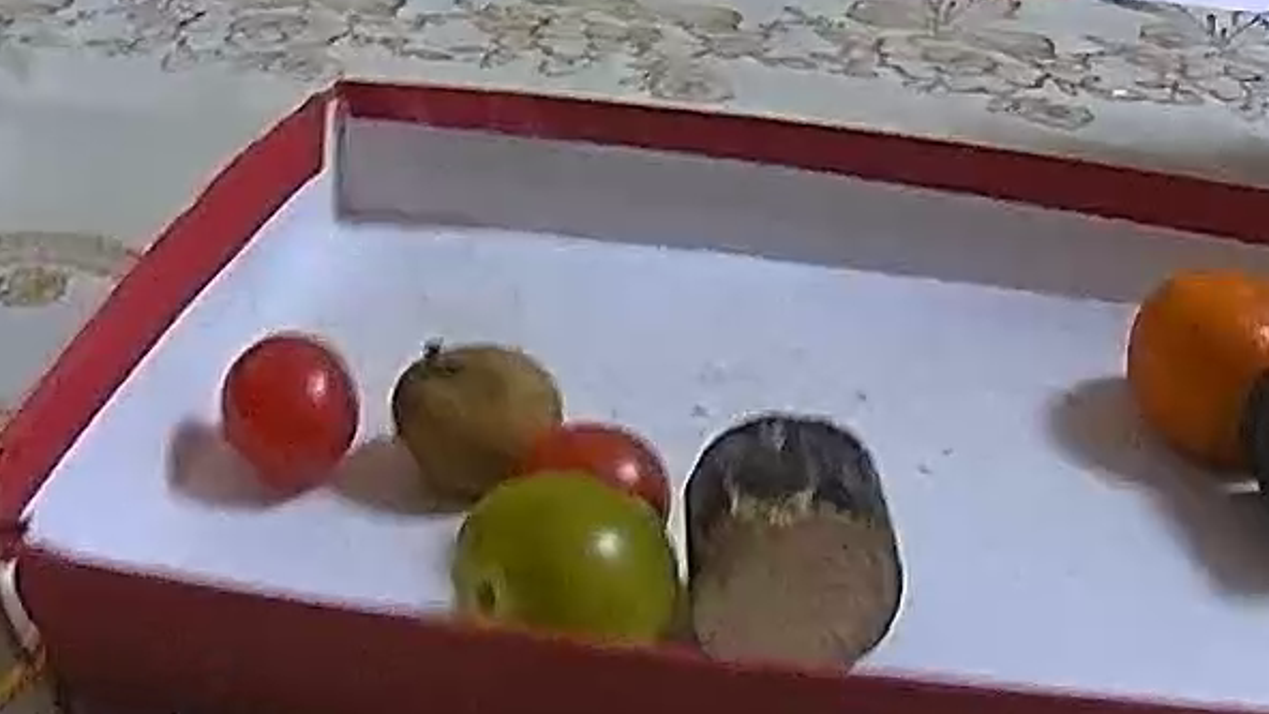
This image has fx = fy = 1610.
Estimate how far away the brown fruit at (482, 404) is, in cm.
29.0
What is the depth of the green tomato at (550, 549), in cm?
24.7
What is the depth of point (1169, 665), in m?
0.261
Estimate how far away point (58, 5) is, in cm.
55.7
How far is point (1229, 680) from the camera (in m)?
0.258
